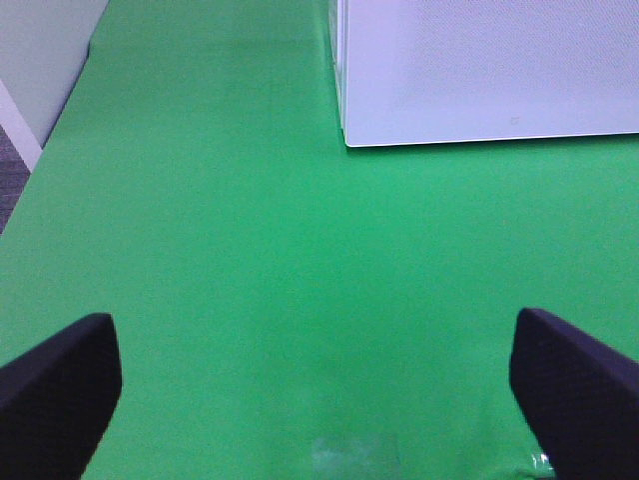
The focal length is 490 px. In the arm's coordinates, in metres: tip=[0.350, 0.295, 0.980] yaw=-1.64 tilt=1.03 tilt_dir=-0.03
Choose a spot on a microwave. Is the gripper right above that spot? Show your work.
Microwave: at (489, 70)
Spot straight below the gripper: below the image
Gap right in the image ≈ 0.162 m
Gap up in the image ≈ 0.367 m
Image right, in the arm's axes = (cos(yaw), sin(yaw)) = (cos(-1.64), sin(-1.64)) = (-0.069, -0.998)
Image up, in the arm's axes = (-sin(yaw), cos(yaw)) = (0.998, -0.069)
Move = gap right * image right + gap up * image up = 0.162 * (-0.069, -0.998) + 0.367 * (0.998, -0.069) = (0.355, -0.187) m
New position = tip + move = (0.350, 0.295) + (0.355, -0.187) = (0.705, 0.108) m
Distance to move = sqrt(0.355^2 + (-0.187)^2) = 0.401 m
Lined up (within 0.02 m)? 0.401 >= 0.02, so no
